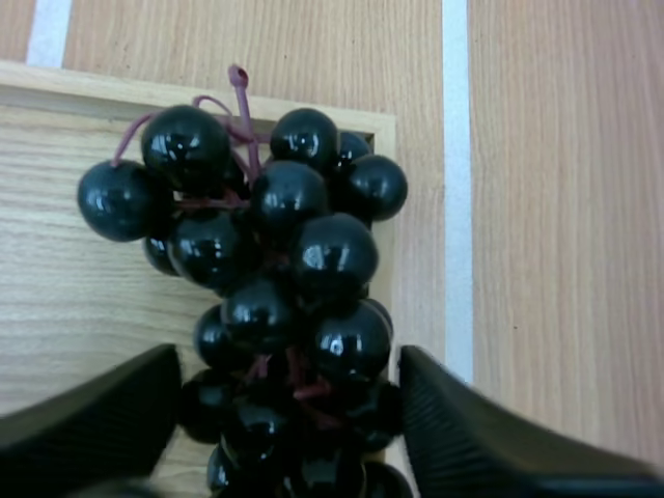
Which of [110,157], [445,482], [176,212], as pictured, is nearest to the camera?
[445,482]

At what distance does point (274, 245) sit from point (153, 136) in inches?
1.57

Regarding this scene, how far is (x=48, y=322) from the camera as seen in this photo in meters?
0.127

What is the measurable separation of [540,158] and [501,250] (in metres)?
0.046

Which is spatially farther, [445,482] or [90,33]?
[90,33]

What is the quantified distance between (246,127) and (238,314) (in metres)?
0.065

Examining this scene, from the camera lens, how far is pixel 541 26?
0.598ft

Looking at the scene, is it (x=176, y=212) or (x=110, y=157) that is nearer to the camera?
(x=176, y=212)

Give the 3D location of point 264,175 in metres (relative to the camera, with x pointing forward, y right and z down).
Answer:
(0.104, -0.018, -0.020)

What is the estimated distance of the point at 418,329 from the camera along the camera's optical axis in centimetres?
15.4

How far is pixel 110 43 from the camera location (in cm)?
15.1

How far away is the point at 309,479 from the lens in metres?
0.091

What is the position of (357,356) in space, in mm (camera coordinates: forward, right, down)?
(92, 5, 24)

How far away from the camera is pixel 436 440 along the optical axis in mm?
84

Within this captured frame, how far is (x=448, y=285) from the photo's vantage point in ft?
0.519

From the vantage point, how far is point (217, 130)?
102 millimetres

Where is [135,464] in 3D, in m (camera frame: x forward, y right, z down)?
(0.091, -0.046, 0.048)

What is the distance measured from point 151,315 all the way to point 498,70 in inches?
6.79

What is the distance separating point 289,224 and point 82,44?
0.119m

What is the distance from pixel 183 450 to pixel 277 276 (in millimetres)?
74

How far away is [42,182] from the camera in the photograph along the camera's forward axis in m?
0.132

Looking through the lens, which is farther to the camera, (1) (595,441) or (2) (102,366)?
(1) (595,441)

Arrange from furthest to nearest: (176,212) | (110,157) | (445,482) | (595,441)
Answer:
(595,441) → (110,157) → (176,212) → (445,482)
